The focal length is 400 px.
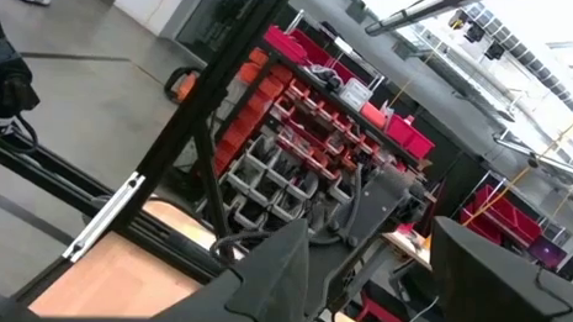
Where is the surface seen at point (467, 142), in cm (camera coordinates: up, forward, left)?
(23.2, 473.0, -226.0)

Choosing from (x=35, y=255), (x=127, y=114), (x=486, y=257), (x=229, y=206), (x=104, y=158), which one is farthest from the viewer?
(x=127, y=114)

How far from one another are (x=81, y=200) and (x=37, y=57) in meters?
3.367

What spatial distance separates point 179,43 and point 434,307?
4428mm

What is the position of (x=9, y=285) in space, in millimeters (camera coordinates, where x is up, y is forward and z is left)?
(-465, 1580, 1025)

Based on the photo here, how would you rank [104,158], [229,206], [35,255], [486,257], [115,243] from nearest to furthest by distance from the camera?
[486,257]
[115,243]
[35,255]
[229,206]
[104,158]

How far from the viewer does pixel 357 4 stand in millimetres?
4674

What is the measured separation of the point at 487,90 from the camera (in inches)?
174.15

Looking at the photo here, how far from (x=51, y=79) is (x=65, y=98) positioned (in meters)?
0.244

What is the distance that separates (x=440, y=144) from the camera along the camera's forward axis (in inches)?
187.06

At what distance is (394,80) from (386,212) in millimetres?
4600

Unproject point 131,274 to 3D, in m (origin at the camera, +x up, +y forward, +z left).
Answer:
(-0.169, 0.614, 0.228)

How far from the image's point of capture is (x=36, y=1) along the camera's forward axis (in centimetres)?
418.8

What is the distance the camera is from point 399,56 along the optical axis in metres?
4.690

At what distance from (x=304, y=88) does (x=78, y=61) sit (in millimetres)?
2638

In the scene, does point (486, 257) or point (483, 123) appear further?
point (483, 123)

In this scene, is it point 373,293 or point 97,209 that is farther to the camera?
point 373,293

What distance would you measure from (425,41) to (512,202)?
2.245 m

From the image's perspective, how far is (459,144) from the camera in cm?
473.8

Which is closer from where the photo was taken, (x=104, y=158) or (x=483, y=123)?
(x=104, y=158)

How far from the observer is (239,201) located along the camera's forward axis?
2.302 meters

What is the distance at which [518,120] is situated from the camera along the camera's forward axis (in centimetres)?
441.4

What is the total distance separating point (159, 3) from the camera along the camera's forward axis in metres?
5.082
